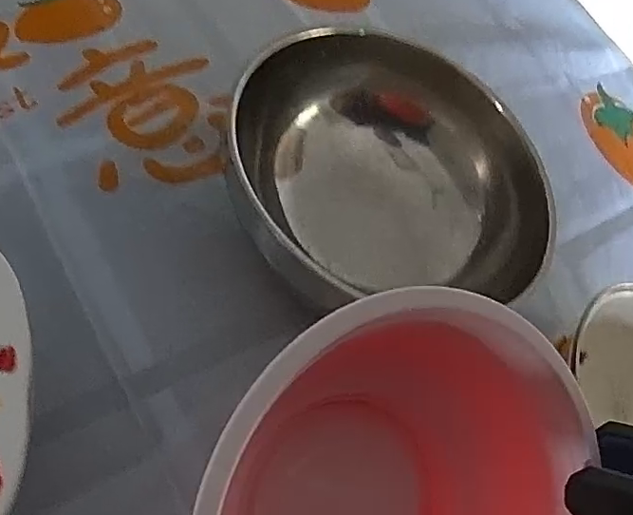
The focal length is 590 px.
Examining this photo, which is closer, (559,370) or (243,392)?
(559,370)

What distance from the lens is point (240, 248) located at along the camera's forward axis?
0.771ft

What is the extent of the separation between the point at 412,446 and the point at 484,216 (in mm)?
105

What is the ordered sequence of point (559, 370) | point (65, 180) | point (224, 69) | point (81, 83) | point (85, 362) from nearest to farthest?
1. point (559, 370)
2. point (85, 362)
3. point (65, 180)
4. point (81, 83)
5. point (224, 69)

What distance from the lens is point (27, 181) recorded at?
0.720ft

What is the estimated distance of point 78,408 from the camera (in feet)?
0.617

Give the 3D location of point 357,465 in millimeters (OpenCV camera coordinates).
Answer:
(14, 61, 168)

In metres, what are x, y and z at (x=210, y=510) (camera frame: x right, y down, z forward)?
(-0.019, 0.047, 0.100)

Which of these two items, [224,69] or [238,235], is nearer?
[238,235]

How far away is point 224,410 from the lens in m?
0.205

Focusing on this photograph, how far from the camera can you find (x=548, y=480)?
14.7cm

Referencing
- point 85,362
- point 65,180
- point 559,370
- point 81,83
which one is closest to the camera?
point 559,370

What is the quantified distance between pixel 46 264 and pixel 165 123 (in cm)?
8.5

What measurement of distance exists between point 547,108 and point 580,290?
0.411 ft

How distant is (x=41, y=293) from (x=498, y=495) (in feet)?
0.570

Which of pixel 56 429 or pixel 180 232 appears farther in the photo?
pixel 180 232

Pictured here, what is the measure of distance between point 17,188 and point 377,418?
0.166 meters

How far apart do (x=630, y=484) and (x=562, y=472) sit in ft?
0.081

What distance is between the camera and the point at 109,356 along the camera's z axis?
0.655 ft

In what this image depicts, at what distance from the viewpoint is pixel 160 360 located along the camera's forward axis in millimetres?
205

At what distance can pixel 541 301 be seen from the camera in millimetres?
276

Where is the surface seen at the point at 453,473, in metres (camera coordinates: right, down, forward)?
(0.044, 0.063, 0.167)

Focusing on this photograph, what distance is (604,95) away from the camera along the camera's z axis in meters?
0.388
